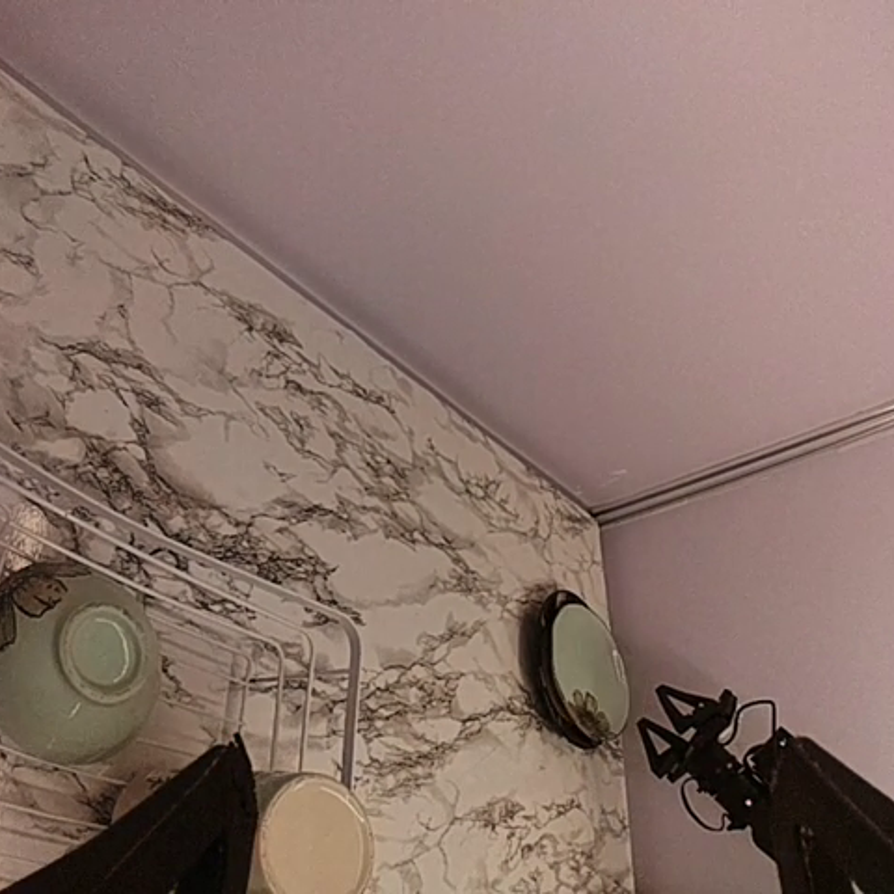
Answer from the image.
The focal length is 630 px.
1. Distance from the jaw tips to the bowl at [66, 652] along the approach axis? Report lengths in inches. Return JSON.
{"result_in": 4.8}
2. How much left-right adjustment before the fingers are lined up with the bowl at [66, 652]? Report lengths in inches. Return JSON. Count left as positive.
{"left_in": 8.5}
